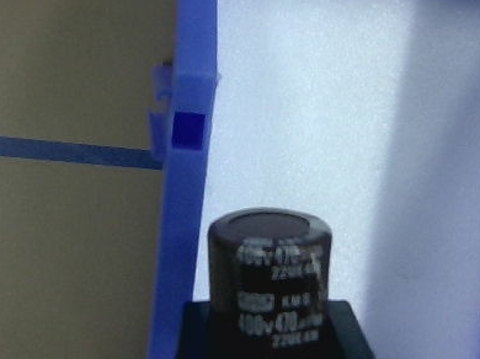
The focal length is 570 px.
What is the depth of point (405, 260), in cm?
31.0
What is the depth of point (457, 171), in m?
0.305
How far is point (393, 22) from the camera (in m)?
0.285
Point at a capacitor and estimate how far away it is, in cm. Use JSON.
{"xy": [267, 253], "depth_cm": 12.9}
